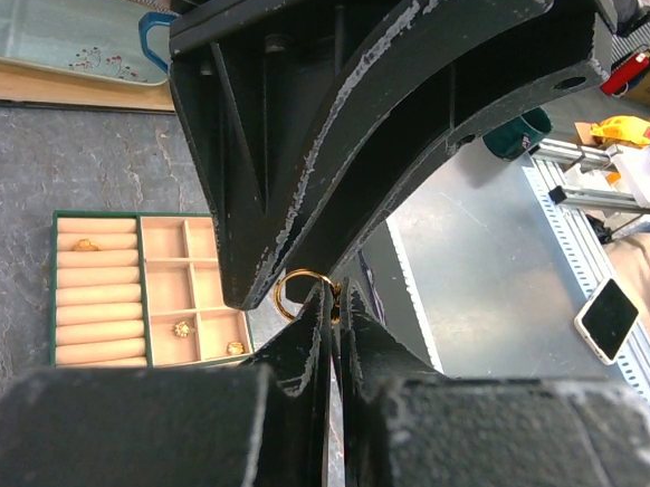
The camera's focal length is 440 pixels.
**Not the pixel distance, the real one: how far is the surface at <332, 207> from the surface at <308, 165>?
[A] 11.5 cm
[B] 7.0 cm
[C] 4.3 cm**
[C]

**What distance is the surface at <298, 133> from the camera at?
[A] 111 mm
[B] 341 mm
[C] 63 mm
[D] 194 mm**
[A]

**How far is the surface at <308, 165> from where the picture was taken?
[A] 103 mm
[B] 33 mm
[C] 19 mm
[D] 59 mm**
[A]

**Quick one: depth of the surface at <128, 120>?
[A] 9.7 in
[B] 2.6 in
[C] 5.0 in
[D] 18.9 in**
[D]

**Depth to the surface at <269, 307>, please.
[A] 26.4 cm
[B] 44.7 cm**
[B]

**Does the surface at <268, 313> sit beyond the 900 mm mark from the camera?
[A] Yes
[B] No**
[B]

